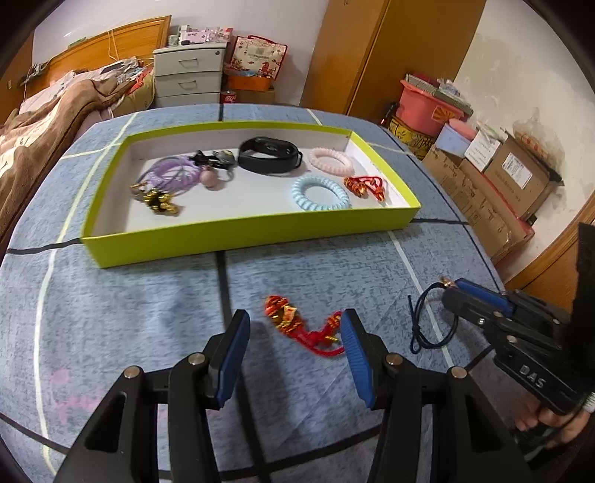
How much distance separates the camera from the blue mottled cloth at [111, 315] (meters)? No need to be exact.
0.11
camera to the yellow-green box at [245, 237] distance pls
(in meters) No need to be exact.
0.15
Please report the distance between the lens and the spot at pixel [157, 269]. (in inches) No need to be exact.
5
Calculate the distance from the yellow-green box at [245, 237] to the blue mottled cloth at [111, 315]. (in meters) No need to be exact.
0.11
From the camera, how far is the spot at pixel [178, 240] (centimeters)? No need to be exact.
13
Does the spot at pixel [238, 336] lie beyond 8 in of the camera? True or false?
false
